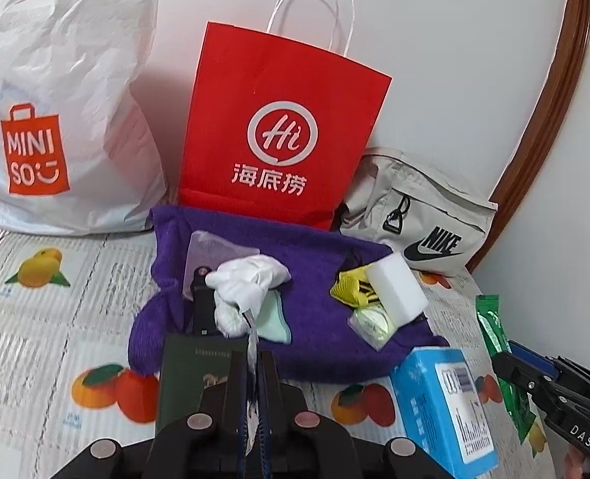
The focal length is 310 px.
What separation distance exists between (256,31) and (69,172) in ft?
0.81

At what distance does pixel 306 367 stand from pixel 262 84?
30.5 cm

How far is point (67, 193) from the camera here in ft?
0.84

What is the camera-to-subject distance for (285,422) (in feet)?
0.22

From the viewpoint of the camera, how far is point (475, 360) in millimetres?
412

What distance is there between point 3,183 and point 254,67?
1.024ft

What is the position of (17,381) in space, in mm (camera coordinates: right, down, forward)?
(-238, 117, 164)

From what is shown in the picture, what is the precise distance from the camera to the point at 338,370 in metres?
0.28

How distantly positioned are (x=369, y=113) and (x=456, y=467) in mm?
403

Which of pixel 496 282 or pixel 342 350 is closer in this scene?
pixel 342 350

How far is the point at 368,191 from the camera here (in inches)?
18.84

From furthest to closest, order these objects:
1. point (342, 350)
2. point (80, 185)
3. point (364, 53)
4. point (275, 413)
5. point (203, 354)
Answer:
point (364, 53)
point (342, 350)
point (80, 185)
point (203, 354)
point (275, 413)

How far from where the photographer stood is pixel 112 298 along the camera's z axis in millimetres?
278

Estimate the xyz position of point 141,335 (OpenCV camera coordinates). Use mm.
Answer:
(-124, 76, 219)

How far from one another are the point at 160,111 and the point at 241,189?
0.18 metres

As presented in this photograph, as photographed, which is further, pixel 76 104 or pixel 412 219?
pixel 412 219

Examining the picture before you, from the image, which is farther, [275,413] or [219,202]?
[219,202]

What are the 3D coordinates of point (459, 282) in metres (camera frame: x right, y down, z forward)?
(0.354, 0.079, 0.589)

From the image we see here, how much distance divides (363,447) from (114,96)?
12.10 inches

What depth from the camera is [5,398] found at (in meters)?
0.15

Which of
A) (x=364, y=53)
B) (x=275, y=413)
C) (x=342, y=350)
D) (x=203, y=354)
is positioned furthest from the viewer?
(x=364, y=53)

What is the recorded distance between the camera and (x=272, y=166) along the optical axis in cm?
38.8

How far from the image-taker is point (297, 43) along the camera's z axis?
298 mm
